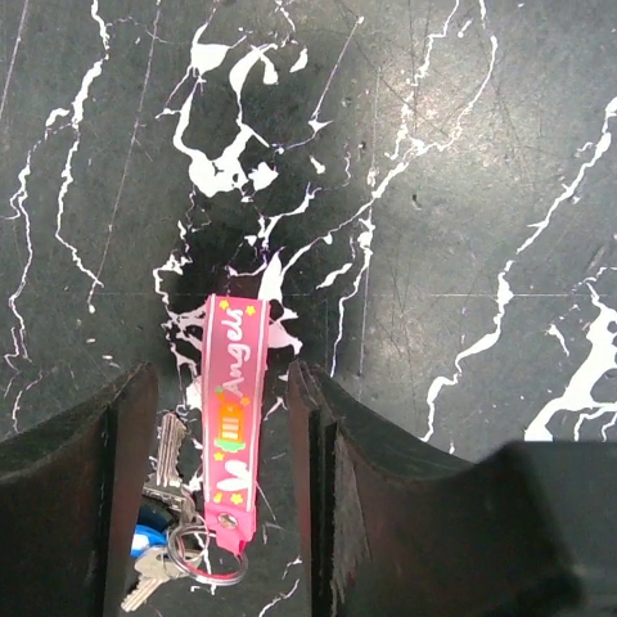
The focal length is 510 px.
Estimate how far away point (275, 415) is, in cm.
17.2
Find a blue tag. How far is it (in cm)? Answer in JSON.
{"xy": [147, 536], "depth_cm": 19.0}
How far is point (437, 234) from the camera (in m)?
0.143
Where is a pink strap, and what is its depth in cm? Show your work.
Location: (235, 333)
Edges: (203, 423), (259, 427)
Apparent size = sqrt((259 - 203)^2 + (427 - 423)^2) = 56 px
Physical size: about 1.7 cm
Depth = focal length * physical size / apparent size = 510 * 1.7 / 56 = 15.5 cm
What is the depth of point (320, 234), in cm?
14.6
